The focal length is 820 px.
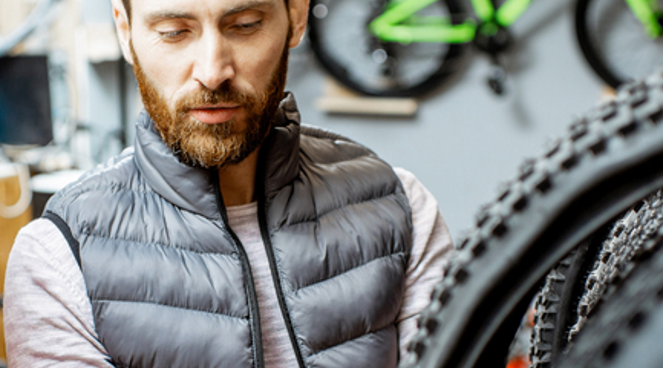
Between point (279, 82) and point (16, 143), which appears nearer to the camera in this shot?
point (279, 82)

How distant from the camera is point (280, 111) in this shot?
1227mm

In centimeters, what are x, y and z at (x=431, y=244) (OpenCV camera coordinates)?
(15, 9, 125)

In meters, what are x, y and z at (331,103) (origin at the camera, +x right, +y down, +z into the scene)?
(-0.01, -0.42, 4.45)

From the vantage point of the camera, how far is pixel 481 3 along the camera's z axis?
4172mm

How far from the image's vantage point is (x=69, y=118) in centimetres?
394

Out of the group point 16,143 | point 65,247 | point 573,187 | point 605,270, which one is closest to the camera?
point 573,187

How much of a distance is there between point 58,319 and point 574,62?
146 inches

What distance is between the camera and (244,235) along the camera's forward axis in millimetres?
1153

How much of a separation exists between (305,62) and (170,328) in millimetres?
3611

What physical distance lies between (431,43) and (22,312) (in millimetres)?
3561

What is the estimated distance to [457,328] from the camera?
0.44 metres

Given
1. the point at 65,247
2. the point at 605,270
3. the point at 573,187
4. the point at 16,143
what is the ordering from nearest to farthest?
1. the point at 573,187
2. the point at 605,270
3. the point at 65,247
4. the point at 16,143

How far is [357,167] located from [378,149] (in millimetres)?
3248

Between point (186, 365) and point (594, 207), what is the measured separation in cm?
72

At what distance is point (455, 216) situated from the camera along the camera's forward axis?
4443mm

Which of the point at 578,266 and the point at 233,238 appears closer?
the point at 578,266

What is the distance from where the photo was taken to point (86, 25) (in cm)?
374

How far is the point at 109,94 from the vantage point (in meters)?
3.99

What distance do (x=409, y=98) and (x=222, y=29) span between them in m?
3.32

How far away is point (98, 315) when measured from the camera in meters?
1.03

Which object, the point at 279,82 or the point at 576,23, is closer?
the point at 279,82

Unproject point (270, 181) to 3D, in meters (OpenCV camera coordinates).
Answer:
(-0.09, 0.00, 1.17)
